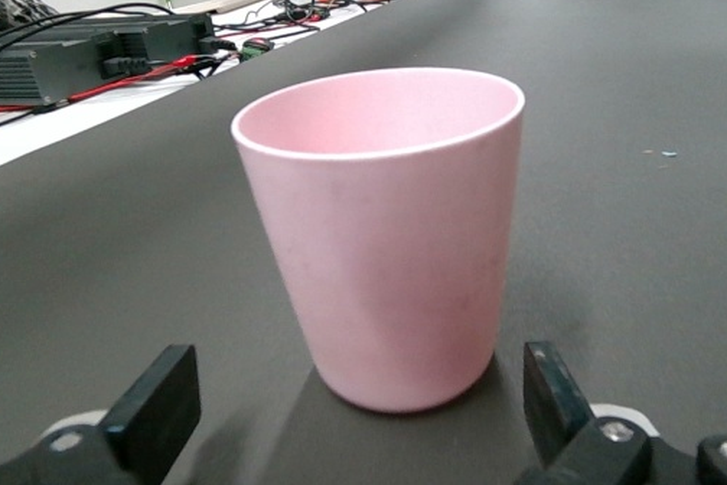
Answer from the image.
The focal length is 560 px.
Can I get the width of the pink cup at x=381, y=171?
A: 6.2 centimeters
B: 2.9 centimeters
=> A
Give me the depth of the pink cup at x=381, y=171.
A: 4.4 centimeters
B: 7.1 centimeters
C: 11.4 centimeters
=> C
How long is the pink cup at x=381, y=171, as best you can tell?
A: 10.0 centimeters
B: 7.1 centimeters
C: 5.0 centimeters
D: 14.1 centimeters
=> A
